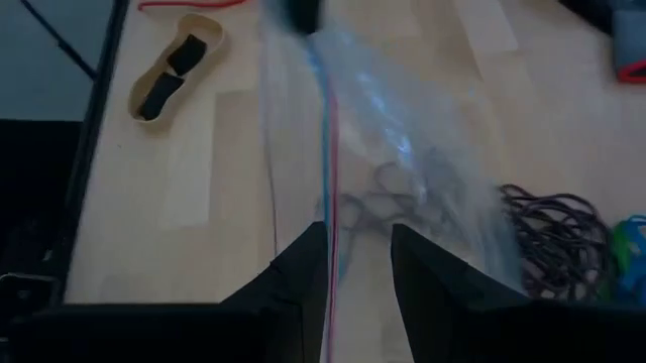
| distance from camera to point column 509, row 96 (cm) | 29.3 |
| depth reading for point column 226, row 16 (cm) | 37.3 |
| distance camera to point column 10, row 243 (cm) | 24.2 |
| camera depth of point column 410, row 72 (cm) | 31.5 |
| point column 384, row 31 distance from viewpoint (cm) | 34.0 |
